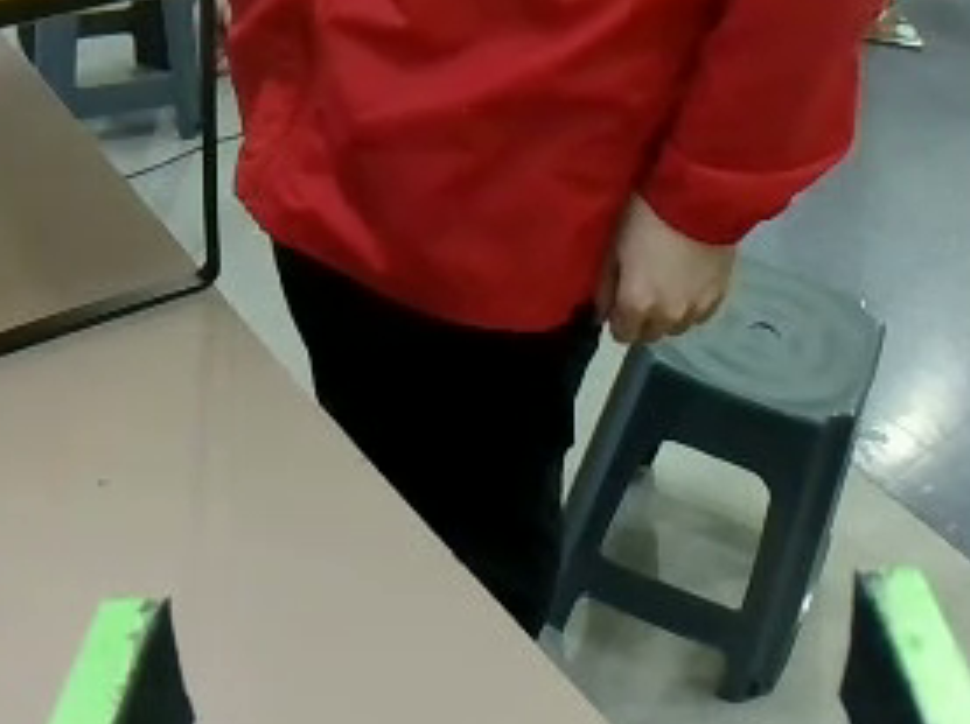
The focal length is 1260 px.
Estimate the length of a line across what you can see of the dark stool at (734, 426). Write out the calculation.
True size ≈ 42.4 cm
Endpoints: (661, 625), (790, 274)
Size in the image = √((790 - 661)² + (625 - 274)²) = 374 px
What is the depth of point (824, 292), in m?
1.41
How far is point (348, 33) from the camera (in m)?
0.66
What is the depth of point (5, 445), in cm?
47.5
